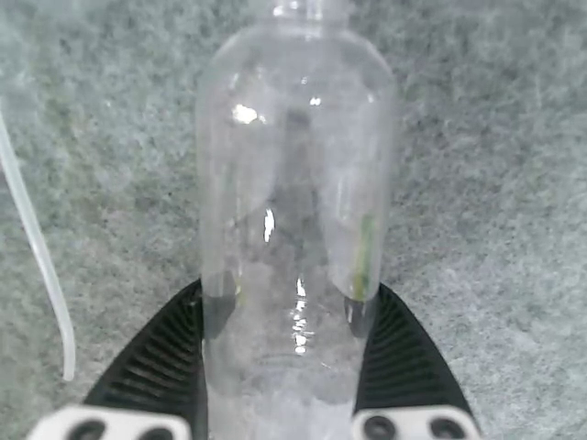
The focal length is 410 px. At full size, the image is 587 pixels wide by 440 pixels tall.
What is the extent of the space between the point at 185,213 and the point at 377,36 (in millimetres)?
68

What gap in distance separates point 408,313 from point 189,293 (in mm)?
60

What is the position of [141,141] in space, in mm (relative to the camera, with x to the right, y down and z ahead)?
(-42, -21, 108)

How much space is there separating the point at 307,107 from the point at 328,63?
11mm

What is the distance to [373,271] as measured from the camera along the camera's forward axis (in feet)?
0.391

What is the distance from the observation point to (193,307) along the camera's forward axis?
10.9 cm

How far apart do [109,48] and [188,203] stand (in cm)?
4.2

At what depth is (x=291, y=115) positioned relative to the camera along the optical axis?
0.099 m

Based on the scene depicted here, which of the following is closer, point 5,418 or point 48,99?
point 48,99

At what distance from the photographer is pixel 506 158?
11.4cm

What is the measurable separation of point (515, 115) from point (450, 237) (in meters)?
0.037

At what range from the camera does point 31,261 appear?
11.9 cm

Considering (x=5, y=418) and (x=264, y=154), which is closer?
(x=264, y=154)

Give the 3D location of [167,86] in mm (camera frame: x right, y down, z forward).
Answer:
(-34, -34, 104)

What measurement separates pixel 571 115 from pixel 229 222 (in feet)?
0.314

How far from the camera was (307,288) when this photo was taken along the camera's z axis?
0.117 metres

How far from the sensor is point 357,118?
0.101 metres

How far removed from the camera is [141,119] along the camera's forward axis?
0.106 m

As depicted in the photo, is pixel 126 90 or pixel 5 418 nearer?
pixel 126 90

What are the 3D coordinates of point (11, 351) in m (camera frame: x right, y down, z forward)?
(-0.092, 0.041, 0.130)

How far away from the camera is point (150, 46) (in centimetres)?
10.0
